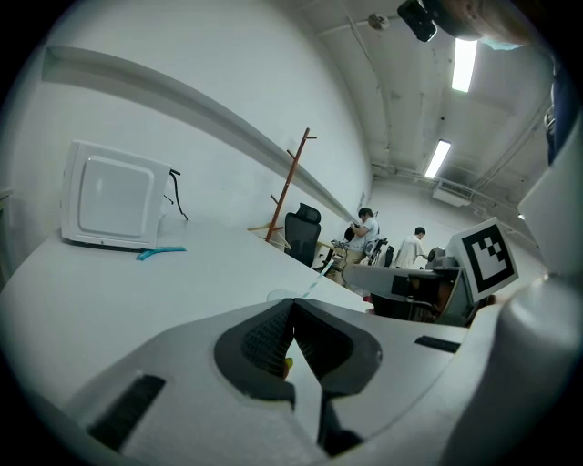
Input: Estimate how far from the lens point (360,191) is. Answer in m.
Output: 3.14 m
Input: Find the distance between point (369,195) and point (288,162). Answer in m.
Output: 3.78 m
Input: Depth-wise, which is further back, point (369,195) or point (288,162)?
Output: point (369,195)
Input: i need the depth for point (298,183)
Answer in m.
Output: 1.59 m
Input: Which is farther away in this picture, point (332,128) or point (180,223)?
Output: point (332,128)
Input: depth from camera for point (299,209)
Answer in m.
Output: 1.42 m
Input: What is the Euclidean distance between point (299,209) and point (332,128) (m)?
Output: 1.17 m
